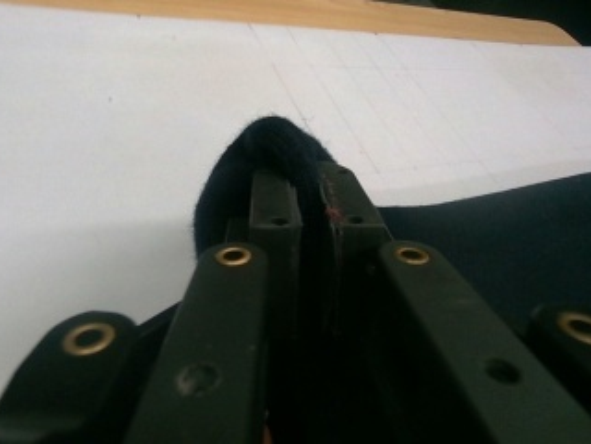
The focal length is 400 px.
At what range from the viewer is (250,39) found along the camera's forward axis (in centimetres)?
28.5

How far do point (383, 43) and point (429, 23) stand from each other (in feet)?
0.479

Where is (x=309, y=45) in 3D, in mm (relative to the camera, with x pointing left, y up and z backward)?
(-10, 135, -306)

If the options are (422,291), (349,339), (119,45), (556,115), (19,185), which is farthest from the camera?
(556,115)

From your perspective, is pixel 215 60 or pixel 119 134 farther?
pixel 215 60

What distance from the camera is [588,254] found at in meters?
0.244

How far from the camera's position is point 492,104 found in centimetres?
34.4

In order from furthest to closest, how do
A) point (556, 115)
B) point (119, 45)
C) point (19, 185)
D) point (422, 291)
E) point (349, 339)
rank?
1. point (556, 115)
2. point (119, 45)
3. point (19, 185)
4. point (349, 339)
5. point (422, 291)

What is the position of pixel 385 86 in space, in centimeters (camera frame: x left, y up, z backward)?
(-6.7, 10.3, -30.6)

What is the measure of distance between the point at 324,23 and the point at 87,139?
0.267 metres

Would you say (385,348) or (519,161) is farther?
(519,161)

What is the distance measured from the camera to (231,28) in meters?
0.287

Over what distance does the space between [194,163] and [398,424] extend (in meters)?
0.163

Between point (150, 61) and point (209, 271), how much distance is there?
0.678 feet

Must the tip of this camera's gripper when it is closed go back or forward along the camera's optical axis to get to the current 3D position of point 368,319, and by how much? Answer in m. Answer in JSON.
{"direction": "back", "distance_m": 0.024}

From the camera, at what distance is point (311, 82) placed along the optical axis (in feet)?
0.907

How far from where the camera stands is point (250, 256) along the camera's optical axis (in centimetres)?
7.7

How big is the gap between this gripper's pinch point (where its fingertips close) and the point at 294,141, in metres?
0.017

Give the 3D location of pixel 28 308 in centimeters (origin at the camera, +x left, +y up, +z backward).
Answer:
(9.4, -3.0, -13.6)

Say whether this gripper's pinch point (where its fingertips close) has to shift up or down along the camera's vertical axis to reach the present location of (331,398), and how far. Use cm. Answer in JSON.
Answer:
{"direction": "down", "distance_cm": 4.5}

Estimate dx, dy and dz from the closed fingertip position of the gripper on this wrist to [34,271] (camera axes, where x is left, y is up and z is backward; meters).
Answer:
(0.097, -0.023, -0.037)

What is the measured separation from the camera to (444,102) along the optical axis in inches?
12.56

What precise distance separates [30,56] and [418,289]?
0.773 feet

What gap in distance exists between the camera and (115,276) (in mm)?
153

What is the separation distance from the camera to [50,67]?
0.677 ft

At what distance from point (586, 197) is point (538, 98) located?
0.155m

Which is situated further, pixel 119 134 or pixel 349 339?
pixel 119 134
